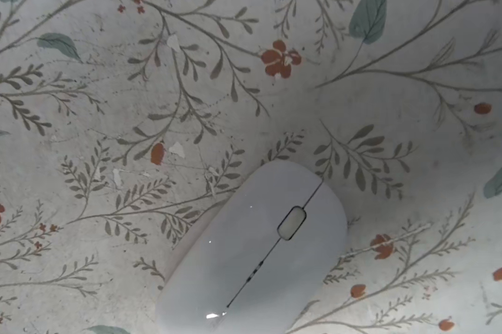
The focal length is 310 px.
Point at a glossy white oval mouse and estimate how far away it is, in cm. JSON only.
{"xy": [255, 265], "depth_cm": 14.1}
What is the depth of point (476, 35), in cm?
15.8
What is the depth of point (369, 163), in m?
0.164
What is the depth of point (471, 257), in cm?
16.1
